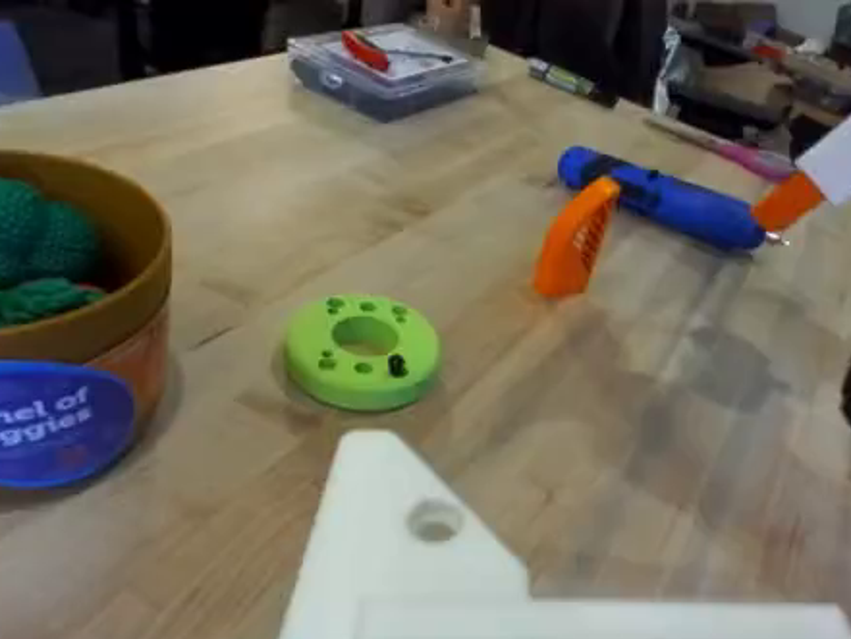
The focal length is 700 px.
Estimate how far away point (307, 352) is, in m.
0.383
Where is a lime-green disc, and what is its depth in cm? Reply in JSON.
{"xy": [361, 338], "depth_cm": 42.3}
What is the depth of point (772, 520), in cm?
39.6
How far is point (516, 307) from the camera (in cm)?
50.1
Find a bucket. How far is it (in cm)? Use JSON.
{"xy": [35, 394], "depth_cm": 25.6}
